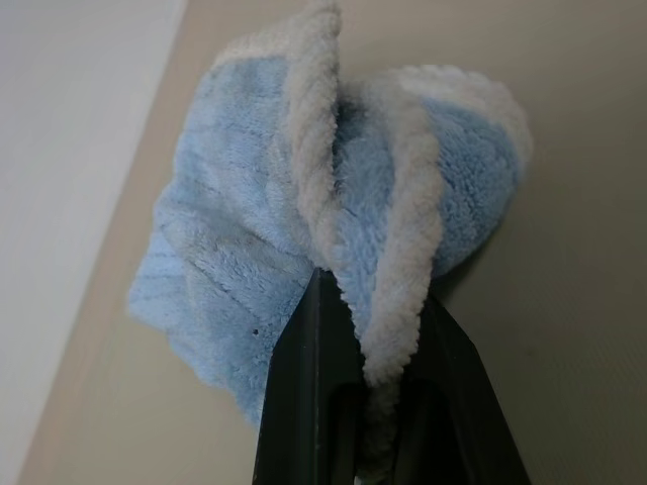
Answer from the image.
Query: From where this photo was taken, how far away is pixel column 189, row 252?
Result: 10.5 centimetres
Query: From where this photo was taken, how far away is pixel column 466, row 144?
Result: 8.0 centimetres
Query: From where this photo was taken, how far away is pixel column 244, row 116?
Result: 11.1 centimetres
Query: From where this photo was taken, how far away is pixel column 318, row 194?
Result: 7.0 centimetres
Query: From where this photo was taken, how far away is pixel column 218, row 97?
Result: 11.9 centimetres
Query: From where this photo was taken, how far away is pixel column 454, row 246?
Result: 8.1 centimetres
